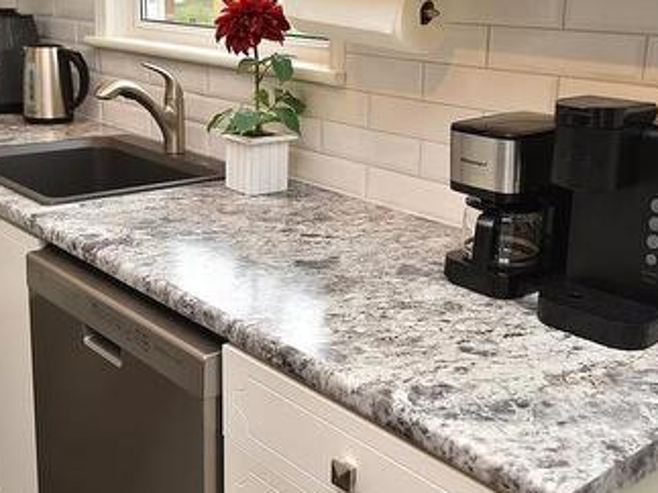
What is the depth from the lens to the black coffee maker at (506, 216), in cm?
129.4
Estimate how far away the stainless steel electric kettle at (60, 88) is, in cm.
257.4
